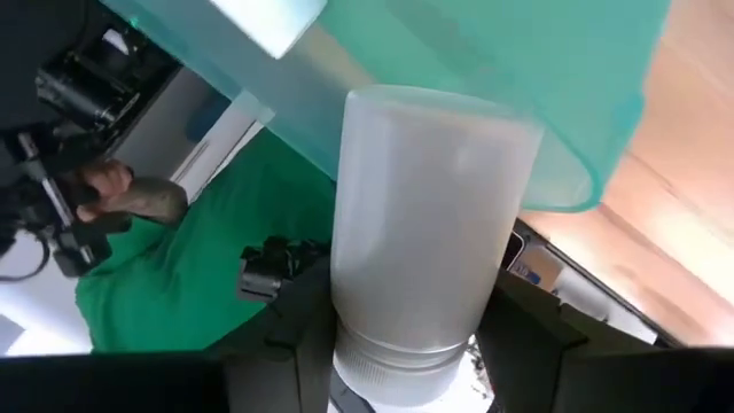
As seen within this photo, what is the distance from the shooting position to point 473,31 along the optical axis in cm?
14.9

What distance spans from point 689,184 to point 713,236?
39mm

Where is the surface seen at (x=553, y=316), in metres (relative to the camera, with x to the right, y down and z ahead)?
(0.033, 0.020, 0.069)

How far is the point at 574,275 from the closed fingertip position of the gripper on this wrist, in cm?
26.3

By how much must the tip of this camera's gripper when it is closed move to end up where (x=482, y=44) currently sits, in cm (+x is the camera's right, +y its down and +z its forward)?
(3.4, -8.5, 4.3)

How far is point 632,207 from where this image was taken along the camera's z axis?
18.2cm

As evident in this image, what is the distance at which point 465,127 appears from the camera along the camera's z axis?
0.063 meters

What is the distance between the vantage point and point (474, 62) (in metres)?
0.165

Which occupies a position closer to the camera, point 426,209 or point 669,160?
point 426,209

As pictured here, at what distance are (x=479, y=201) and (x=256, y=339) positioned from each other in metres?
0.046

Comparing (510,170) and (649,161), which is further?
(649,161)

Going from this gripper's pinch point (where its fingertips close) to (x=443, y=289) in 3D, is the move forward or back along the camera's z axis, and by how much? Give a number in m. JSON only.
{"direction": "back", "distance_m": 0.033}

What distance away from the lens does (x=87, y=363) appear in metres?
0.036

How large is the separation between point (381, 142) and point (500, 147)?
0.021m

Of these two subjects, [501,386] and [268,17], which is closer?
[501,386]

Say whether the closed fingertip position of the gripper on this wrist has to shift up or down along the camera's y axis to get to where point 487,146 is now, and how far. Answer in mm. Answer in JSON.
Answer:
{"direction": "up", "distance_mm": 29}

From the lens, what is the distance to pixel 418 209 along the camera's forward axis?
70 millimetres

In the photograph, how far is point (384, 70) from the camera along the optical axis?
8.63 inches

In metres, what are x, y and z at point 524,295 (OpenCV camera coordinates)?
(0.032, 0.019, 0.079)

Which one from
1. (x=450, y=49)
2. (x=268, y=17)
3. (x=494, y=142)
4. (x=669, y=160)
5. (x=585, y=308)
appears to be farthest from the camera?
(x=585, y=308)

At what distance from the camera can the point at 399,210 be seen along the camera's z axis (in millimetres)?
71

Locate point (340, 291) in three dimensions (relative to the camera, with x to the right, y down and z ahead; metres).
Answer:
(-0.008, 0.019, 0.085)

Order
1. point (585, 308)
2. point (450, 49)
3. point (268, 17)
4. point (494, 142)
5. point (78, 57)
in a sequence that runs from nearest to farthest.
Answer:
point (494, 142) → point (268, 17) → point (450, 49) → point (585, 308) → point (78, 57)

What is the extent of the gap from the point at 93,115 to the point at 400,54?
485mm

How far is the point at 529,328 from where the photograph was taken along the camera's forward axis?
6.9 centimetres

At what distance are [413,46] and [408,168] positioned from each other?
137mm
